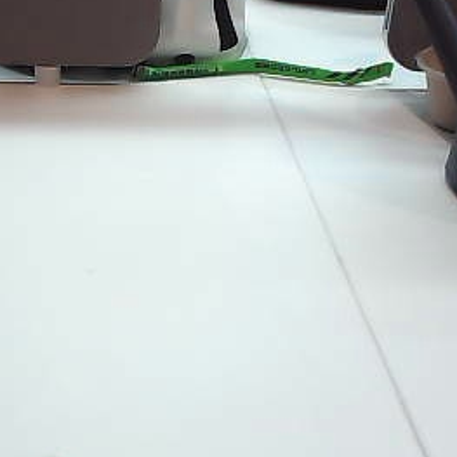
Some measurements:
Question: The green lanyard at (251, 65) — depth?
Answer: Approximately 759 mm.

